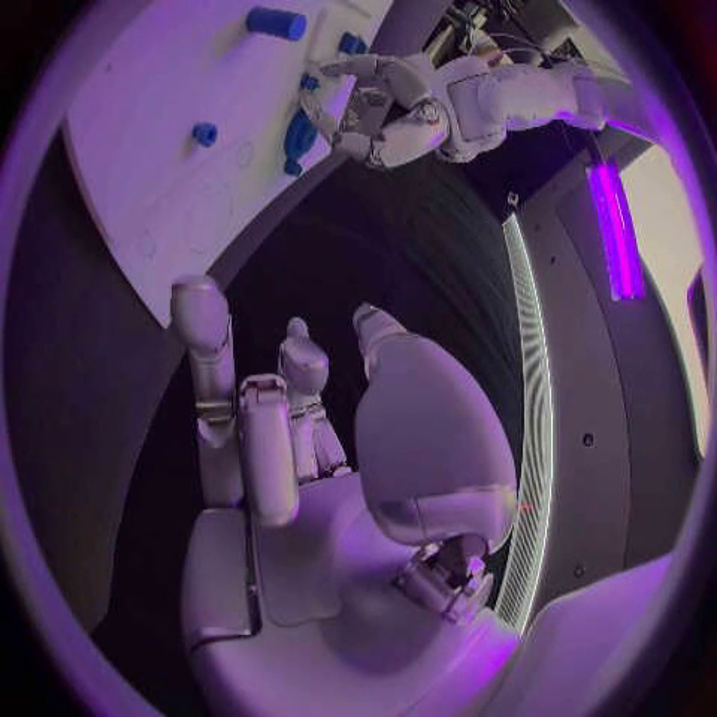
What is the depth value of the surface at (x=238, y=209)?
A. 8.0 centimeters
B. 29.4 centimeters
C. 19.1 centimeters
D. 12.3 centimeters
C.
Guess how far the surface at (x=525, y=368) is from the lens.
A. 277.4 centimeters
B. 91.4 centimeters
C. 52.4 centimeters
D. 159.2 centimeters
D.
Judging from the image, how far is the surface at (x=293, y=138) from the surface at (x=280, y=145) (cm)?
1.8 centimeters
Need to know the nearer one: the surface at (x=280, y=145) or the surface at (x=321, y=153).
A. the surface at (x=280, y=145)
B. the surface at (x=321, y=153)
A.
